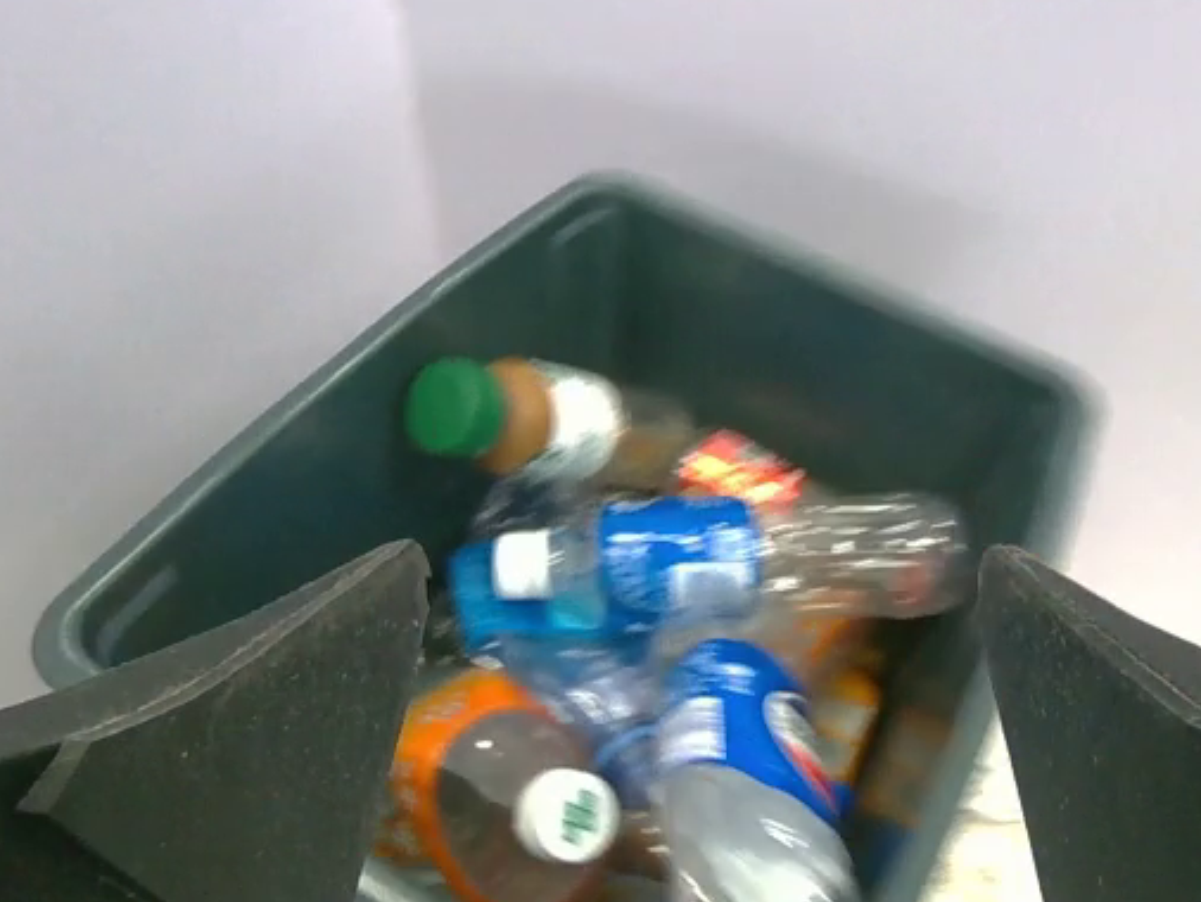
**Question:** check: width of the blue label seen at (675, 556) < 150 millimeters?
**Answer:** Yes

**Question:** How wide is the white cap seen at (563, 808), for grasping purposes? Tell me briefly.
**Answer:** About 36 millimeters across.

**Question:** Which one is less deep in the scene, the bottle seen at (765, 891) or the bin seen at (618, 283)? Tell me briefly.
**Answer:** The bottle sits closer.

